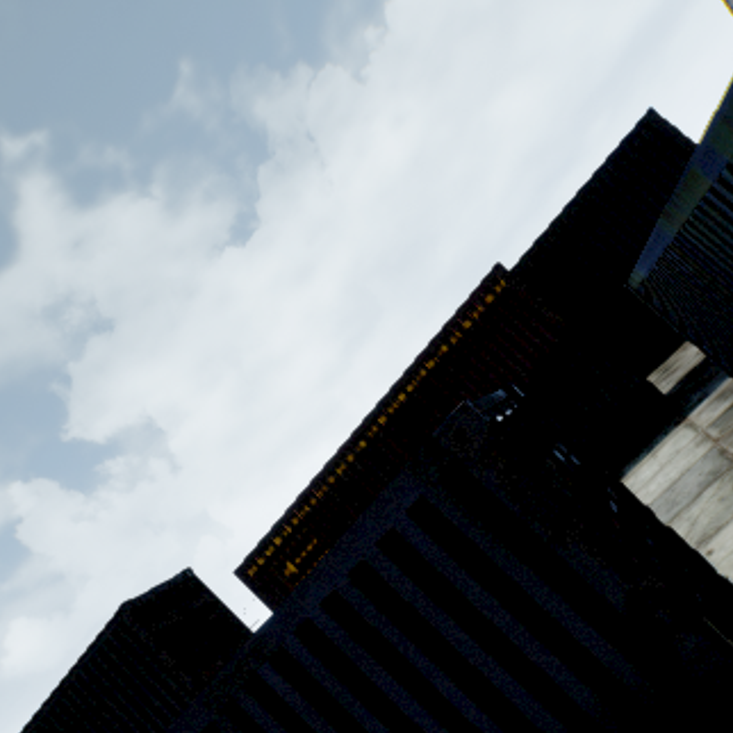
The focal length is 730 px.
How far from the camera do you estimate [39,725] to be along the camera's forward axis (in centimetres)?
1502

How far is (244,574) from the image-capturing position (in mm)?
22110

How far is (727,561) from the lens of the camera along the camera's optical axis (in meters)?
7.74

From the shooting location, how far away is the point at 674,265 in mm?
7810

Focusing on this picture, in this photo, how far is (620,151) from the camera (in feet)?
70.0

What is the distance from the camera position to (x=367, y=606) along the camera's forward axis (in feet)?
15.1

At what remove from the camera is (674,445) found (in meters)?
15.3

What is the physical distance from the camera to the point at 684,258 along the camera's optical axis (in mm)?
7221

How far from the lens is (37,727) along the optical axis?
1507cm

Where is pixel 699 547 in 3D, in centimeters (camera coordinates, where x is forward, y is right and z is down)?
(883, 415, 233)

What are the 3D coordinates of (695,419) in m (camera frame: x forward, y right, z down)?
(15.71, 7.09, 1.32)
